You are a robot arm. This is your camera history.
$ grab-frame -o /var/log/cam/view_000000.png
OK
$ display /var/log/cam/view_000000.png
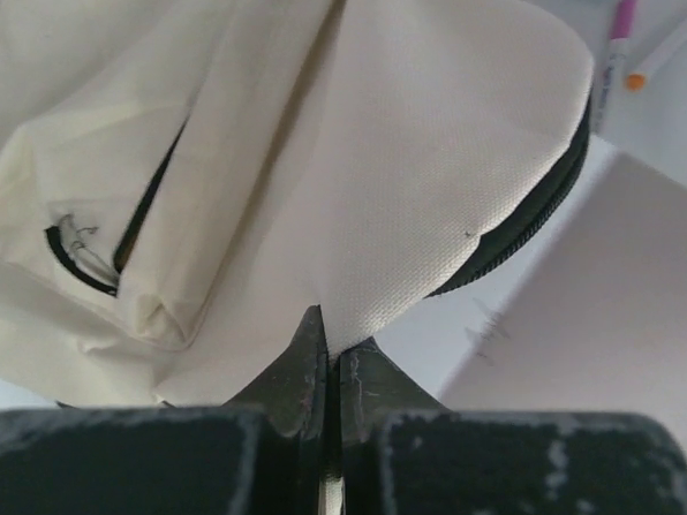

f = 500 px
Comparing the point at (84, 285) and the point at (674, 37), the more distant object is the point at (674, 37).
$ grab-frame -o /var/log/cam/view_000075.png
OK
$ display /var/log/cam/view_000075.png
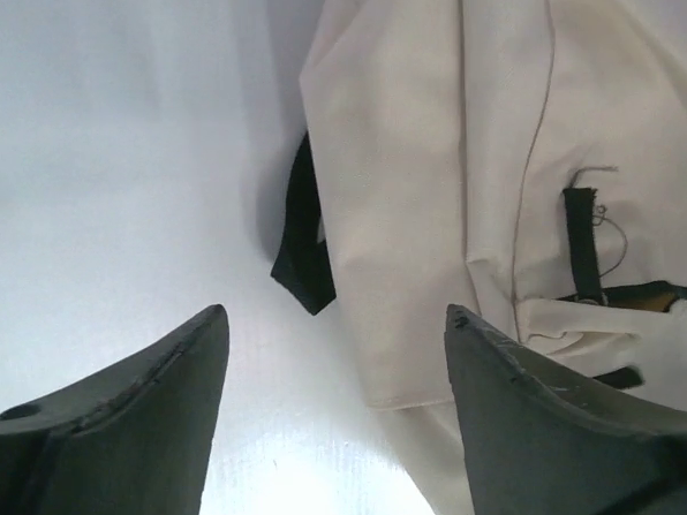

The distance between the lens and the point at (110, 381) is 89 mm.
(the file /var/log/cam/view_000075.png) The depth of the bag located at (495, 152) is 180 mm.
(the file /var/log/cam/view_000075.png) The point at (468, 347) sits 121 mm from the camera.
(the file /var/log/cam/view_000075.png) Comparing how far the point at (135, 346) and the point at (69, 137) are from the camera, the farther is the point at (135, 346).
